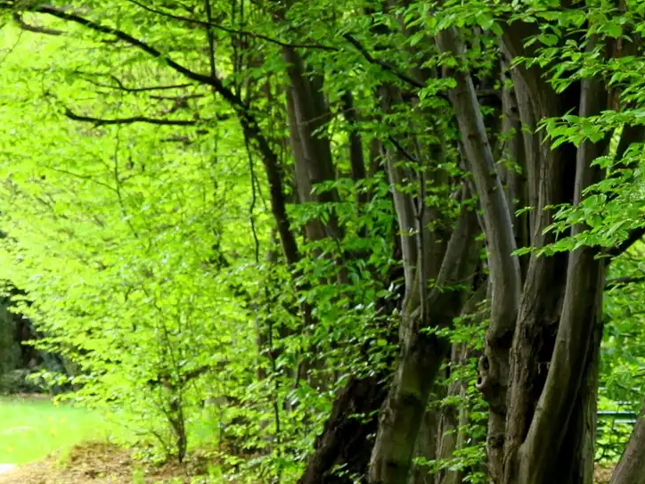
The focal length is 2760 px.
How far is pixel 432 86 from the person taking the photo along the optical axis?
17.3 meters

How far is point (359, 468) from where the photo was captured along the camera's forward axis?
2399cm

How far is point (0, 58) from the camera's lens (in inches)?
1225

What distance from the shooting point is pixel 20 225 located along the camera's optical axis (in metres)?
40.9

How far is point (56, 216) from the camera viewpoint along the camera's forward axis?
39.8 m

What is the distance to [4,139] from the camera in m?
33.6

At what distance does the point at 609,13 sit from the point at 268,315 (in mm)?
12958

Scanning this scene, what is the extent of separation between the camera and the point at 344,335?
23.8 metres

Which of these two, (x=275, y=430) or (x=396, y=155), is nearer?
(x=396, y=155)

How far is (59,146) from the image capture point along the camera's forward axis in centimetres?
3309

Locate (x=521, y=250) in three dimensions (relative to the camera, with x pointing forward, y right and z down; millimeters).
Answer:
(14852, 1071, 43)

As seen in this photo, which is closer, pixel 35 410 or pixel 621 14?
pixel 621 14

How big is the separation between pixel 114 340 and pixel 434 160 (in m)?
13.1

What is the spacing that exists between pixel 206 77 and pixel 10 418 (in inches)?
1064

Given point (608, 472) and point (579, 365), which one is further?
point (608, 472)

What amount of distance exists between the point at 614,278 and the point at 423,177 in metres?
2.09

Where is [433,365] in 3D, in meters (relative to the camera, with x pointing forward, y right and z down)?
(22.06, 0.88, 0.99)

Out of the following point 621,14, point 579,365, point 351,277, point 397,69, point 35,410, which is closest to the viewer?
point 621,14

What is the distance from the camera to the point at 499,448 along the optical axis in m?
19.0

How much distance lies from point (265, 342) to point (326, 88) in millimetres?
9882

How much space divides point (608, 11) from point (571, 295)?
4317mm

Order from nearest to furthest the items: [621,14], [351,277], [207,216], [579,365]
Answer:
1. [621,14]
2. [579,365]
3. [351,277]
4. [207,216]

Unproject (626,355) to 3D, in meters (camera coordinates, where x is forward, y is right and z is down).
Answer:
(21.81, 2.41, 0.90)
